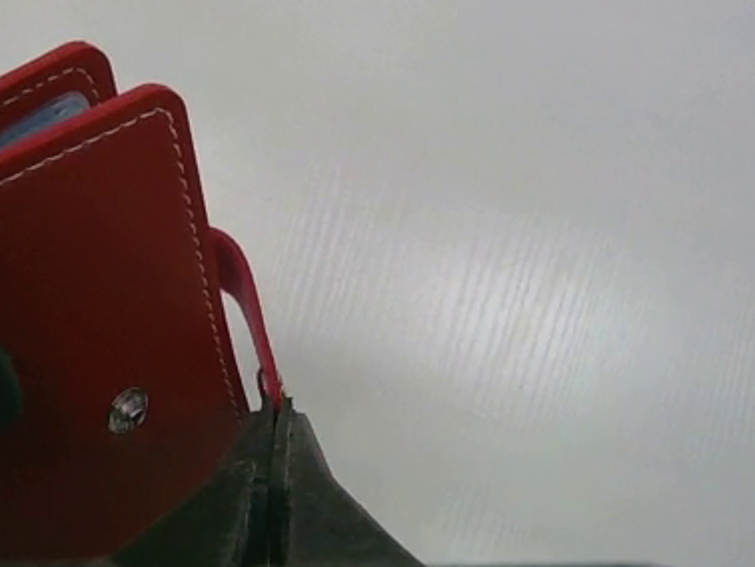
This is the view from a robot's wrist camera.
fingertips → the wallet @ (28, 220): 0.063 m
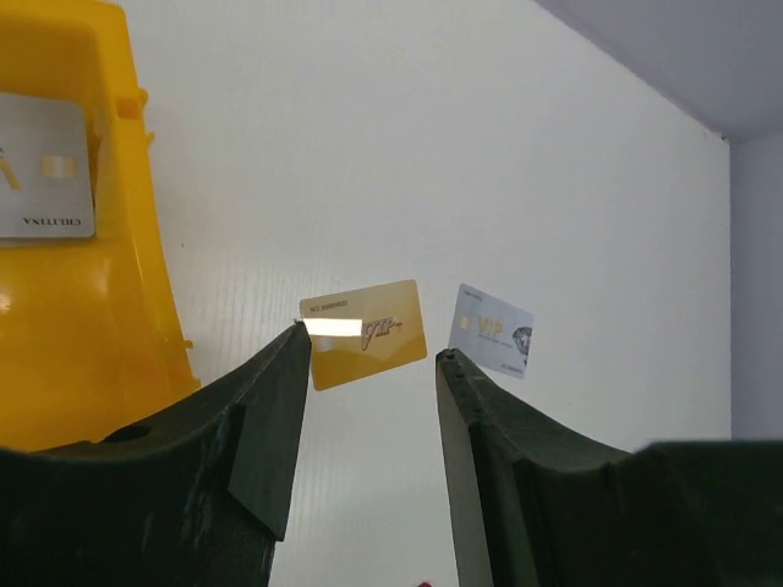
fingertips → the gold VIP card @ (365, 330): 0.149 m
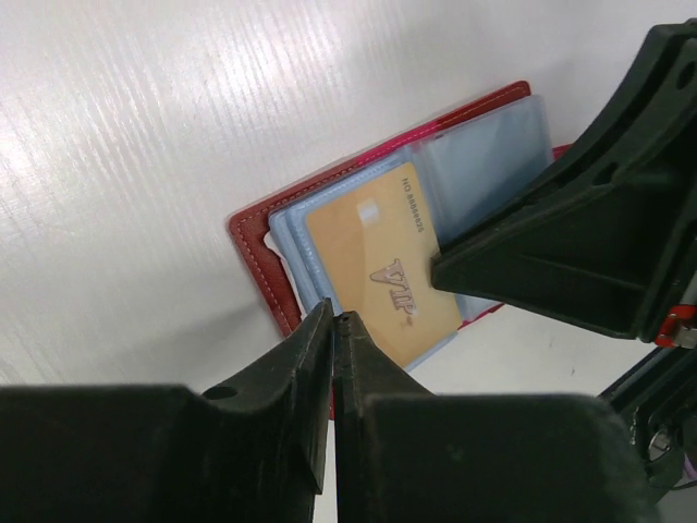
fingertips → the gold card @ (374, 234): 0.044 m
